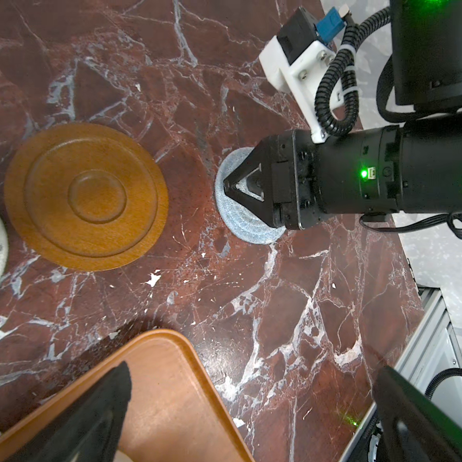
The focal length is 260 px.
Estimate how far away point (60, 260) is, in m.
0.189
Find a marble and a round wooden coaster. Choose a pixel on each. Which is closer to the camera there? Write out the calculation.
Marble: pixel (295, 315), depth: about 32.1 cm
Round wooden coaster: pixel (85, 188), depth: about 20.6 cm
Compare the depths: 20.6 < 32.1
Closer: round wooden coaster
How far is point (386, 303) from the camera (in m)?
0.432
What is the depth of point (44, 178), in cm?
19.1
